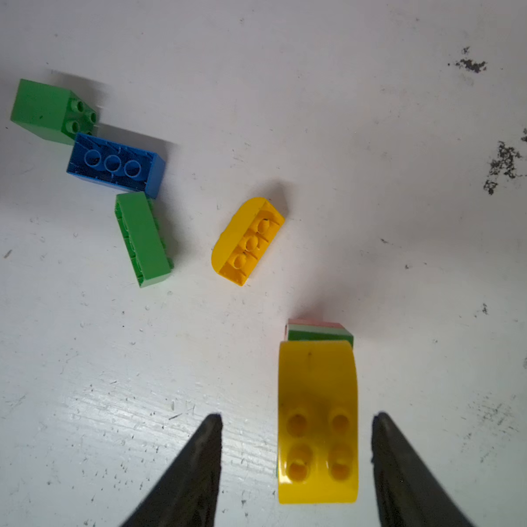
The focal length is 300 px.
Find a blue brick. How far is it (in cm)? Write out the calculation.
Position in the image: (114, 165)
Edges: (72, 153), (161, 177)
Size in the image = sqrt((161 - 72)**2 + (177 - 153)**2) = 92 px
Real size ~ 7.0 cm
Depth = focal length * real size / size in the image = 300 * 7.0 / 92 = 22.8 cm
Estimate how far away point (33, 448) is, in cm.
23.9
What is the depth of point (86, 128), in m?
0.248
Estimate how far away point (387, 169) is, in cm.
26.5
